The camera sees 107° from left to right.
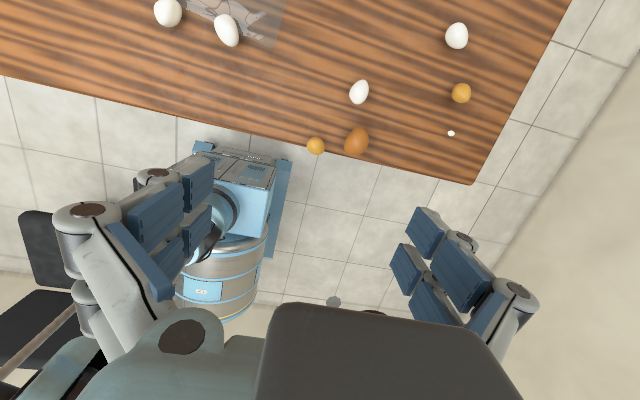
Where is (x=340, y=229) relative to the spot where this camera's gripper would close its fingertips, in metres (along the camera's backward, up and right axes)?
(-1.591, -0.203, 0.154)

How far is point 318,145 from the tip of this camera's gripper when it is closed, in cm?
57.6

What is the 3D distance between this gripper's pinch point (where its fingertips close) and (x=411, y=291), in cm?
7.3

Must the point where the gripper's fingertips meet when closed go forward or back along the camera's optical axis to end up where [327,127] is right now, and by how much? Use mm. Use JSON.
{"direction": "forward", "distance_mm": 570}

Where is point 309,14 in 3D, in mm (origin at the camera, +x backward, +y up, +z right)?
(-602, 466, -26)

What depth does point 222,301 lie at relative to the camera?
1.064 metres

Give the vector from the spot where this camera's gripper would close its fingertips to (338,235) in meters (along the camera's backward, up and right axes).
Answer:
(-1.611, -0.249, 0.141)

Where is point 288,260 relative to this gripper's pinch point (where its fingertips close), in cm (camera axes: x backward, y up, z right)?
(-167.9, -45.0, -23.6)

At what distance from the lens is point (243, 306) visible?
1179 mm

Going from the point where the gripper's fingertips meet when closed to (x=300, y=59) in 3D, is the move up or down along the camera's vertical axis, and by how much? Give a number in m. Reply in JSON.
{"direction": "up", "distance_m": 0.388}

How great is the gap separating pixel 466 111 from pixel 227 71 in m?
0.700

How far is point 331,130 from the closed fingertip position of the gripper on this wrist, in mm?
616

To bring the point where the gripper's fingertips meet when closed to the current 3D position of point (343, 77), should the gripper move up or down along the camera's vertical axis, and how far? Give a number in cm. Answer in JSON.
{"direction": "up", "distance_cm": 35.2}

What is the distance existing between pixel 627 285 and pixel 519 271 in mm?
556

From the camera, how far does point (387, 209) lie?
169.4 centimetres

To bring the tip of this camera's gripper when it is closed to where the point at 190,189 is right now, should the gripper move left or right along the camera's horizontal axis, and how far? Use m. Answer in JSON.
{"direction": "left", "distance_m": 0.054}

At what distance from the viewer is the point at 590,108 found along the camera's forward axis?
4.863ft

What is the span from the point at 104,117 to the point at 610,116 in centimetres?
293.9

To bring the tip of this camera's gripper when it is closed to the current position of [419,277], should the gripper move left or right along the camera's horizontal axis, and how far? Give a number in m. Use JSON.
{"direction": "right", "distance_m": 0.061}

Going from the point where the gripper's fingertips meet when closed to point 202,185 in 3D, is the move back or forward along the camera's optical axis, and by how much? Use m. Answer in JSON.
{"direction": "back", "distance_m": 0.029}
